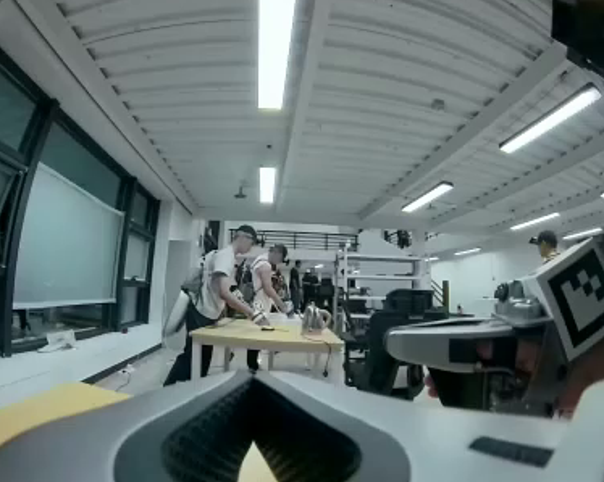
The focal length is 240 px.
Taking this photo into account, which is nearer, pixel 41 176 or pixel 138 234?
pixel 41 176

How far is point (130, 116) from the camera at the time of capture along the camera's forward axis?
214.2 cm

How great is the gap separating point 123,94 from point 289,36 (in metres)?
1.797

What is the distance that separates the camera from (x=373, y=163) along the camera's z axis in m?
3.568

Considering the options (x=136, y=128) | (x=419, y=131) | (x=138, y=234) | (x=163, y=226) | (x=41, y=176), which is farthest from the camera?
(x=163, y=226)

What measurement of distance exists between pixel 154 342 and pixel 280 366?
199.5cm

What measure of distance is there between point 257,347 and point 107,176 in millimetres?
2866

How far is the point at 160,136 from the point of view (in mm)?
2614

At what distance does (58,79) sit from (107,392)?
7.741ft

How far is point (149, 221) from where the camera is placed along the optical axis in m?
3.687

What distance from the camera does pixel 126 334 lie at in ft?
8.194

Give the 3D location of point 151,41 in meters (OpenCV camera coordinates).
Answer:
(-1.089, -1.611, 1.379)

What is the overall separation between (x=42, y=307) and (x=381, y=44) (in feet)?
11.890

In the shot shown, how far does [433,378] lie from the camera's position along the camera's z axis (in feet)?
0.629

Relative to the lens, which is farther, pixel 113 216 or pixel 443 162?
pixel 443 162

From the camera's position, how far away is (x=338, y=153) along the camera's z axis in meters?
3.320

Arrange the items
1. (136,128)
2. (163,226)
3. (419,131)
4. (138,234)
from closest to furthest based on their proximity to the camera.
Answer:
(136,128)
(419,131)
(138,234)
(163,226)

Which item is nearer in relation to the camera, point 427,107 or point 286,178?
point 427,107

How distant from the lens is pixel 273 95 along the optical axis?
177.0 centimetres

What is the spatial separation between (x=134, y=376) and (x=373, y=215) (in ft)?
17.127

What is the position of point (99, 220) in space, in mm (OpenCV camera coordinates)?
(-2363, -286, 2274)

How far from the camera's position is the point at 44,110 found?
50.09 inches

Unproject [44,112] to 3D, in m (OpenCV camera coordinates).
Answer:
(-2.154, -1.204, 1.270)
